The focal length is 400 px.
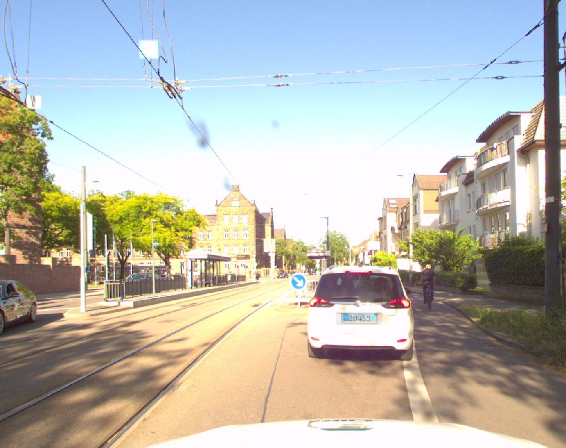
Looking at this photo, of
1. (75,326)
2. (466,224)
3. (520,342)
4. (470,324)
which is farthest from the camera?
(466,224)

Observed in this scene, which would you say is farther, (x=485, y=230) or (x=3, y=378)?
(x=485, y=230)

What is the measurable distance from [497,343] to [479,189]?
24.5m

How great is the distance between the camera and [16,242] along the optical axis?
40441mm

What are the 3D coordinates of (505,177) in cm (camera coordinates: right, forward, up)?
(1494, 2527, 307)

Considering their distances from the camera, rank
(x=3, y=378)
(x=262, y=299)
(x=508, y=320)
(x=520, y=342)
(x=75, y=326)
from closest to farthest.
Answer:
(x=3, y=378) → (x=520, y=342) → (x=508, y=320) → (x=75, y=326) → (x=262, y=299)

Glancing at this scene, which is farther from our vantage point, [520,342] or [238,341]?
[238,341]

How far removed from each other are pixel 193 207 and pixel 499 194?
44272 millimetres

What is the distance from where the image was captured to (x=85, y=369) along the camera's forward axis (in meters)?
6.71

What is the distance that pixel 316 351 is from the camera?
20.4ft

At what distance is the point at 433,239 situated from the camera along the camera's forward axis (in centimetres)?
2931

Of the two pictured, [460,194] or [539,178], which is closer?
[539,178]

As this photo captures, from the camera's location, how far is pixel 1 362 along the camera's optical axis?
7779 mm

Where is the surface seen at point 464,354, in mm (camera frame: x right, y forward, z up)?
(3332, 6659, -2331)

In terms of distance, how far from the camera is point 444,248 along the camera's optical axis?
27.2 meters

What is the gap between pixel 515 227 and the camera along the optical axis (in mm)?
23336

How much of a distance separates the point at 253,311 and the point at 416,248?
22.3 meters

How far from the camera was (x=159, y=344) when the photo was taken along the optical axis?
8914 mm

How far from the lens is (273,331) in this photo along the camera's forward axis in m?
10.1

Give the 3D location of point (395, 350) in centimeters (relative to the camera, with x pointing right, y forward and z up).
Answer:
(180, 594, -197)

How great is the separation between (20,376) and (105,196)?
183ft

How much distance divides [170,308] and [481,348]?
44.9 ft

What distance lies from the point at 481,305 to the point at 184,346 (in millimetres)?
11254
